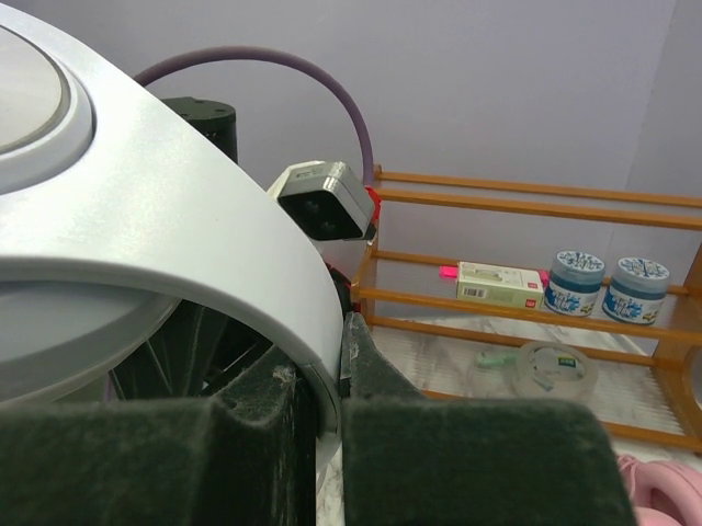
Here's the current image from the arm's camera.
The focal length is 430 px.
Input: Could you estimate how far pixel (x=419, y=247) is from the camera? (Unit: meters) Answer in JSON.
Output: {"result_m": 0.818}
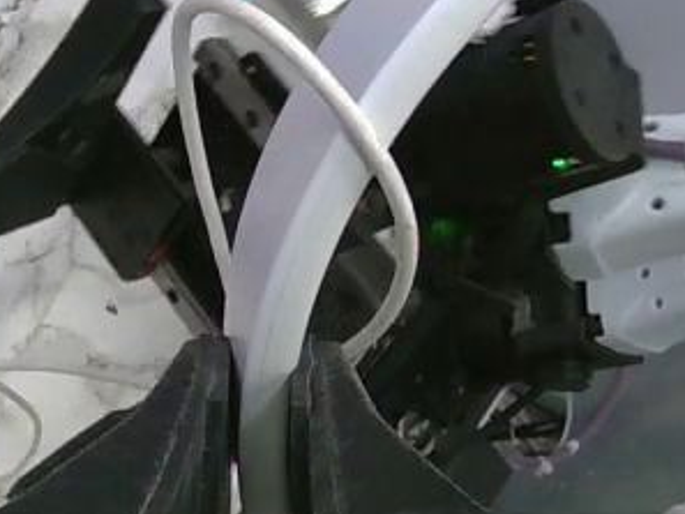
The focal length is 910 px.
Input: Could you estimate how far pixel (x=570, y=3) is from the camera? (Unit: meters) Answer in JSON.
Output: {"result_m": 0.302}
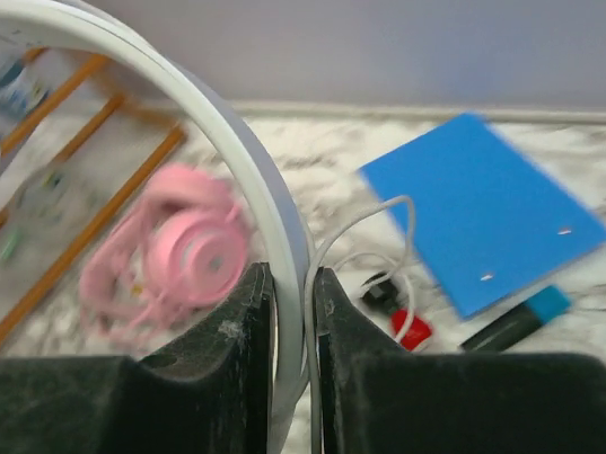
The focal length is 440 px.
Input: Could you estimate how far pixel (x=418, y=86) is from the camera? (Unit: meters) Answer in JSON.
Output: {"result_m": 0.546}
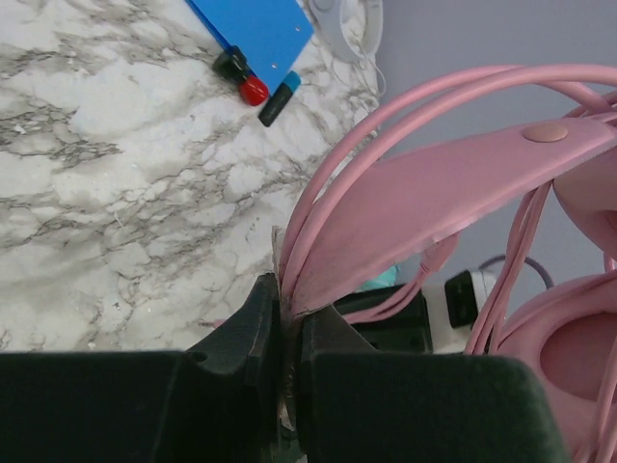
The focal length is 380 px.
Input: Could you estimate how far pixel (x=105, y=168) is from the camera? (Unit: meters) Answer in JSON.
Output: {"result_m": 0.403}
